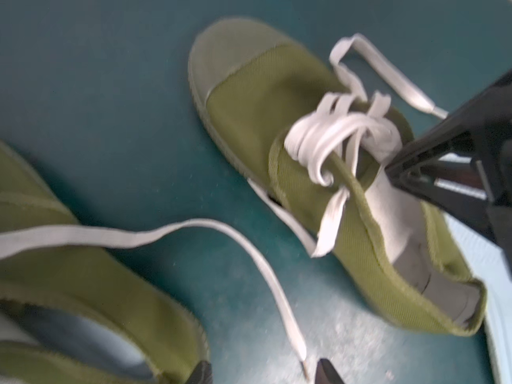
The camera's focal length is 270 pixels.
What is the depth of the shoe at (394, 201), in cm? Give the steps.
Actual size ≈ 24.0 cm
Edge pixels: (231, 18), (484, 303)
Apparent size = √((484 - 231)² + (303 - 18)²) = 381 px
Depth = focal length · actual size / apparent size = 270 · 24.0 / 381 = 17.0 cm
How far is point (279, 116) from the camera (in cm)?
17.3
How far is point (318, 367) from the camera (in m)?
0.095
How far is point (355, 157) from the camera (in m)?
0.142
